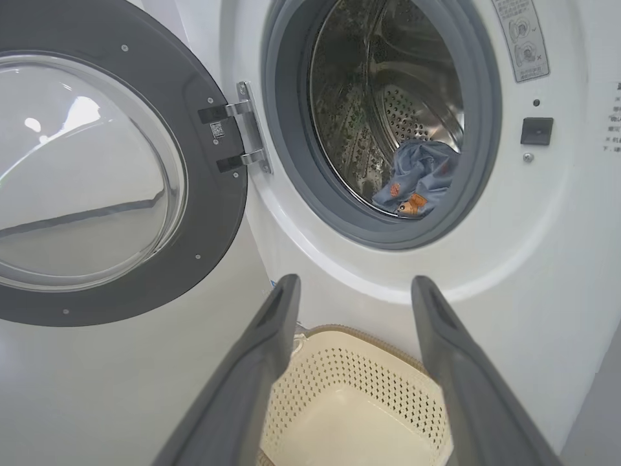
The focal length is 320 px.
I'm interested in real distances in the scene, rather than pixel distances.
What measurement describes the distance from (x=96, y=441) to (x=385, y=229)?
0.668 metres

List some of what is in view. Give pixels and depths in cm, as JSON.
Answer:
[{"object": "washing machine", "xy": [567, 246], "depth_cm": 25.2}, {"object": "cream basket", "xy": [354, 401], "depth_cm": 58.1}]

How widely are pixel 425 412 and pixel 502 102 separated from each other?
0.444 m

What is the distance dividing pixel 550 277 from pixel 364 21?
0.637 metres

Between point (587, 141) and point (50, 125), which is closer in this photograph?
point (587, 141)

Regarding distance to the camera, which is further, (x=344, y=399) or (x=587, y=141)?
(x=344, y=399)

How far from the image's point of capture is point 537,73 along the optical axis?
0.235 m

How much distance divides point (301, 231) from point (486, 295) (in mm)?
343

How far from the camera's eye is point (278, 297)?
0.312 ft

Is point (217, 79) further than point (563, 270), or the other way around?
point (217, 79)

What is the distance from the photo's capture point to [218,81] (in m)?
0.523

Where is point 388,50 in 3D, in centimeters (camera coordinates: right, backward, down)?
(16.9, -70.4, -39.7)

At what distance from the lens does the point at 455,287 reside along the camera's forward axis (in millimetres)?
380

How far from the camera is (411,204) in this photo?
0.472 m

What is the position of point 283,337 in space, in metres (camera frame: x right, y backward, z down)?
(-0.008, -0.085, 0.028)

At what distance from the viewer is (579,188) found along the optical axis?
0.229 metres

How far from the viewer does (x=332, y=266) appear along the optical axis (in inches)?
22.08

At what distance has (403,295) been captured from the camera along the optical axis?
1.496 feet
